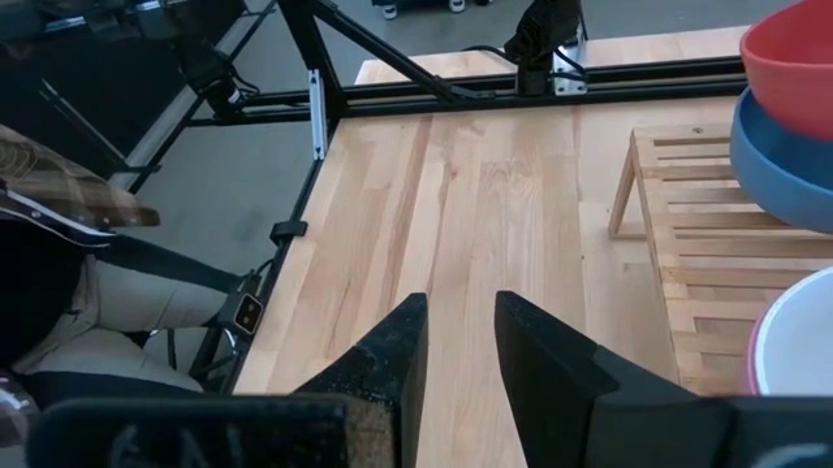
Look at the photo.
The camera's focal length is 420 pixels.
**Question:** How much more must the gripper move forward for its fingers to be level with the blue bowl at pixel (790, 176)?
A. 8.9 cm B. 30.7 cm C. 4.8 cm D. 16.5 cm
**Answer:** D.

**Question:** how far sideways is the blue bowl at pixel (790, 176) from the tool tip
A. right 22.6 cm B. left 22.6 cm
**Answer:** A.

**Question:** Give the along-axis distance from the fingertip plane to the red bowl at pixel (788, 43).
A. 23.6 cm B. 13.6 cm
**Answer:** A.

**Question:** In the wrist view, how should the gripper be shifted to sit in line with the red bowl at pixel (788, 43)?
A. right 25.7 cm, down 8.1 cm B. left 25.7 cm, up 8.1 cm C. left 25.7 cm, down 8.1 cm D. right 25.7 cm, up 8.1 cm
**Answer:** D.

